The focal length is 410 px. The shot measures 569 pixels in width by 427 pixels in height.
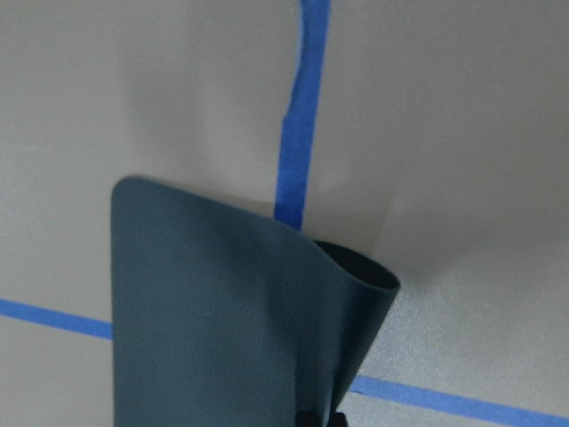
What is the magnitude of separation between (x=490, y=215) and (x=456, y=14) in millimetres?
60

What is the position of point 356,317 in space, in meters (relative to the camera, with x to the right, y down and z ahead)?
(0.022, 0.033, 0.127)

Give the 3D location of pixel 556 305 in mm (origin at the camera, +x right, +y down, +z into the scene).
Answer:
(90, 31, 136)

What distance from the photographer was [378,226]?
5.33 inches

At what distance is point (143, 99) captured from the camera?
132 millimetres

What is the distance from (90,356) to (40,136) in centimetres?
10.4

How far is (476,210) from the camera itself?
5.00 inches

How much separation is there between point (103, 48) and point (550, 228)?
0.488 feet

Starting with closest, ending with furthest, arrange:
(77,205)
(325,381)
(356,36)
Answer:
(356,36) → (325,381) → (77,205)

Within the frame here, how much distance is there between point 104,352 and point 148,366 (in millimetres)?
28

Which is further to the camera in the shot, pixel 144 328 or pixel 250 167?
pixel 144 328

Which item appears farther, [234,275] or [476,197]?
[234,275]

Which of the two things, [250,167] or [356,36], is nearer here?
[356,36]

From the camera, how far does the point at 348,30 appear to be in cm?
11.2

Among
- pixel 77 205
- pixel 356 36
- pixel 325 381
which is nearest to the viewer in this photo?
pixel 356 36

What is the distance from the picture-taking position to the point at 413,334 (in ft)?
0.491

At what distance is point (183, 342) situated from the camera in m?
0.163

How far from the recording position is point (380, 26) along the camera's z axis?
110 mm

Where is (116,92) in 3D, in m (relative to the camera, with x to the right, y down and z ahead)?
(-0.055, -0.039, 0.133)

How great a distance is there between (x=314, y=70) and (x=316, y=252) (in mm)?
56

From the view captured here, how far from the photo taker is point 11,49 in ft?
0.437

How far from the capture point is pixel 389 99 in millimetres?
118

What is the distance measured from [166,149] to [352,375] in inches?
3.81
